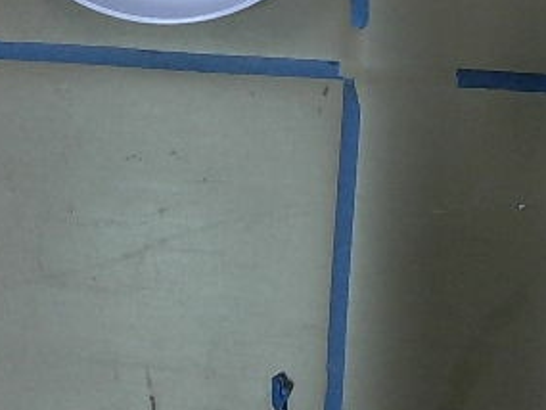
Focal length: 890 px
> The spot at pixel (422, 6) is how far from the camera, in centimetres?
46.1
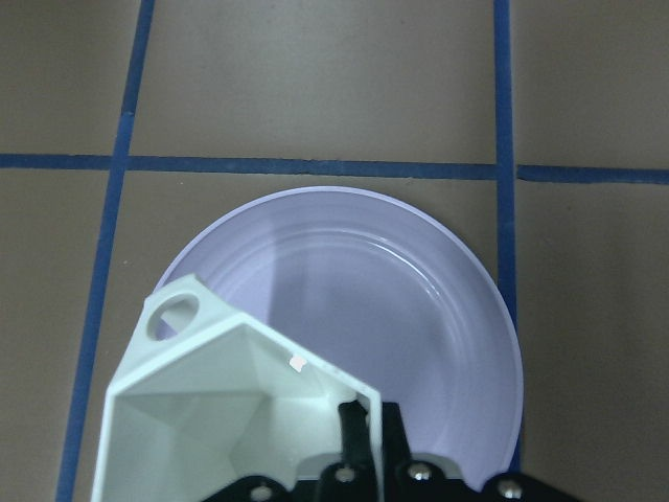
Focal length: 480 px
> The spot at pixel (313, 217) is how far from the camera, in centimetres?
27.0
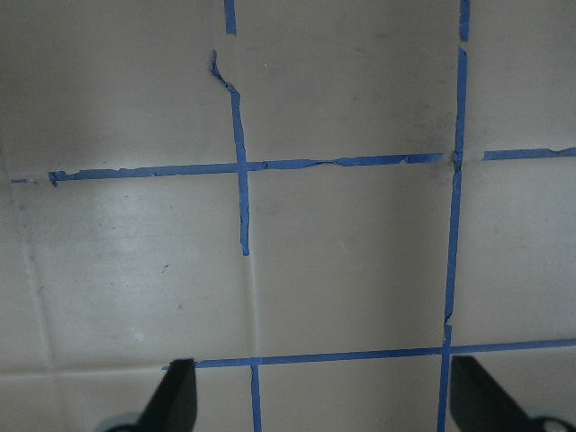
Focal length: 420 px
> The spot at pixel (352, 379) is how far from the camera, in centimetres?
52.4
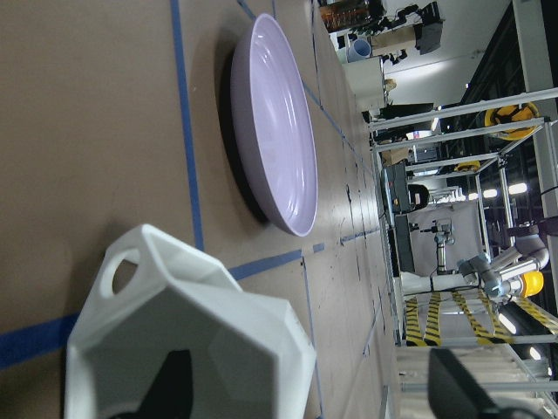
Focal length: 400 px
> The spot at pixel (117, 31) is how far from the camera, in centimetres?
19.1
